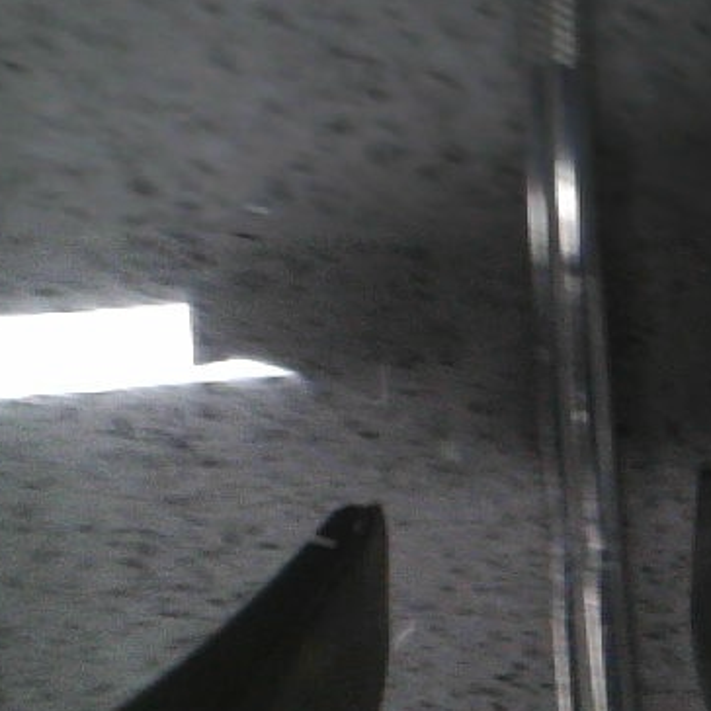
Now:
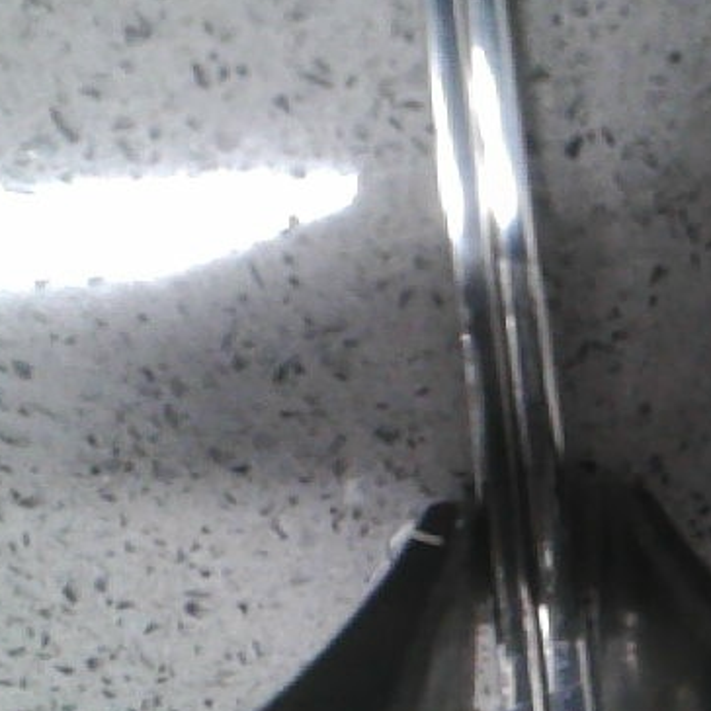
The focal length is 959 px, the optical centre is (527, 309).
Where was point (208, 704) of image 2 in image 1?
hidden
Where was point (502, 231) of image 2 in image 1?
[568, 256]
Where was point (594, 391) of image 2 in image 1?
[632, 373]
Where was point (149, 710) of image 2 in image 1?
hidden
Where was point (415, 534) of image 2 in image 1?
on the gripper
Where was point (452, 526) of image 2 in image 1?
on the gripper
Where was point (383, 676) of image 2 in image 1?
on the gripper
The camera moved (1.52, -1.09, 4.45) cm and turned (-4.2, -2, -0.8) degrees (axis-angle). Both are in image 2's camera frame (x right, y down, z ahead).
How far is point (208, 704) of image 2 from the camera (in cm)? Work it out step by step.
Same point in image 1: hidden, so can't triangulate
Estimated depth ≈ 13.2 cm
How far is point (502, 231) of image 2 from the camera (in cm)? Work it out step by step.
Same point in image 1: (568, 256)
Lens distortion: small
Corrected for the turn = (568, 256) rotated by (4.2, 2, 0.8) degrees = (603, 186)
Disparity in x = 603 - 502 = 101 px
Pixels from centre = 603 - 527 = 76 px
Depth = (focal length × move right - pixels from centre × move ahead) / disparity = (959 × 1.52 - 76 × 4.45) / 101 = (1457.68 - 338.2) / 101 = 1119.48 / 101 = 11.1 cm
